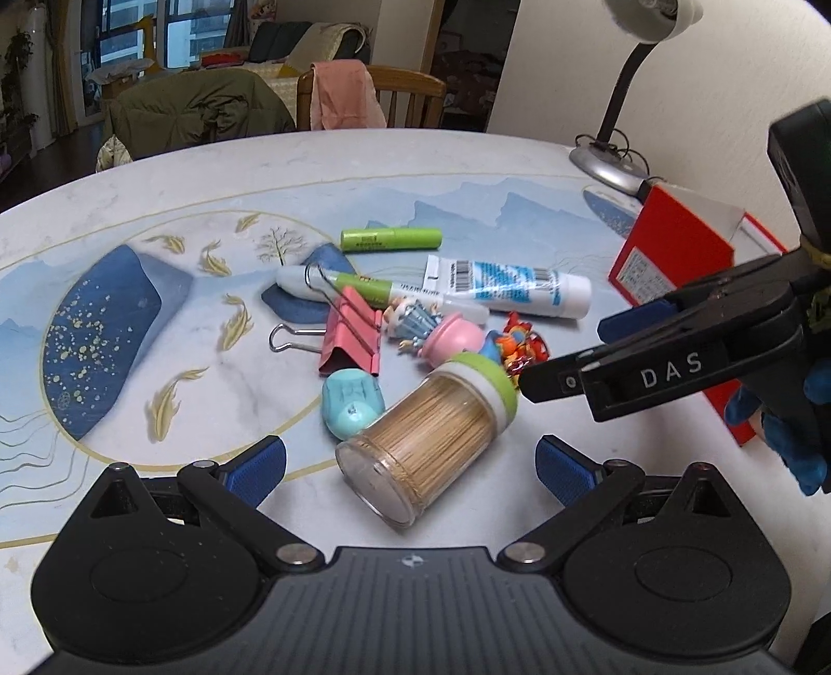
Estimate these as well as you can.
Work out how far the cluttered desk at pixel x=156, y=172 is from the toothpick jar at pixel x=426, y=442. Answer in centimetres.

45.9 centimetres

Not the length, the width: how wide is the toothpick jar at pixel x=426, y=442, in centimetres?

4.1 centimetres

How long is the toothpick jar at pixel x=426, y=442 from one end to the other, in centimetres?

8.7 centimetres

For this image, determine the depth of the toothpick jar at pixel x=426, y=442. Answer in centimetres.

15.2 centimetres

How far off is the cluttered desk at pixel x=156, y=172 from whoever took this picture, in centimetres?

36.7 centimetres

